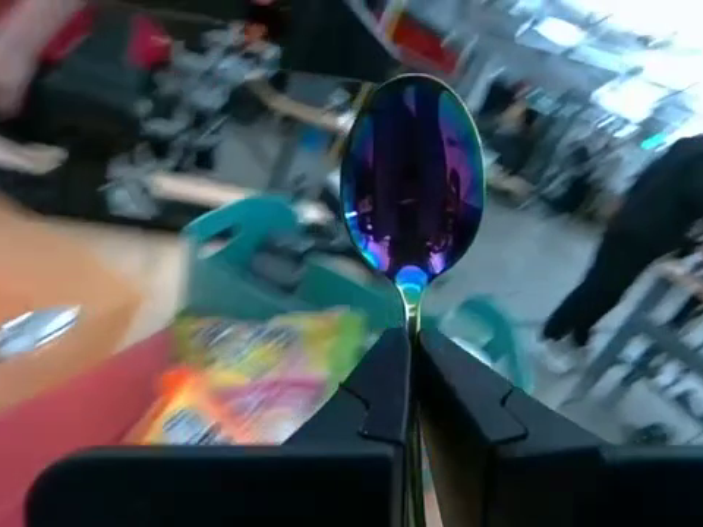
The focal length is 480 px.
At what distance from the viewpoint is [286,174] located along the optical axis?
278.4 cm

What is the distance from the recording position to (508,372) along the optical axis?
38.0 cm

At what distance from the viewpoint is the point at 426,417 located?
8.8 centimetres

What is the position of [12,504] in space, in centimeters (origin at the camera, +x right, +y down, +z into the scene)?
(-17.3, 12.3, 24.3)

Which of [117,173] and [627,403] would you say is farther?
[627,403]

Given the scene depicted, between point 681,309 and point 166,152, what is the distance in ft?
9.055

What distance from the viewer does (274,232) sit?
0.426 meters

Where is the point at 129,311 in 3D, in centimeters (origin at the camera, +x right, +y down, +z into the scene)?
(-15.9, 3.4, 34.2)

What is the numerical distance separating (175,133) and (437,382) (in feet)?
6.958

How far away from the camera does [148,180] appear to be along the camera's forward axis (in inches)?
22.31

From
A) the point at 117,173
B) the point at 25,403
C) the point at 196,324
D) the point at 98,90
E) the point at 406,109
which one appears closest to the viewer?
the point at 406,109

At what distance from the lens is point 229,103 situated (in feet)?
6.680

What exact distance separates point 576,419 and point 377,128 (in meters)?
2.580

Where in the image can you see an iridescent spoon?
[412,177]

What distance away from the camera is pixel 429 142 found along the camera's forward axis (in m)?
0.110

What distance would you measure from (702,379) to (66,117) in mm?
2787

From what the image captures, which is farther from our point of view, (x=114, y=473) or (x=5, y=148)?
(x=5, y=148)

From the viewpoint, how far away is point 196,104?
1966 millimetres
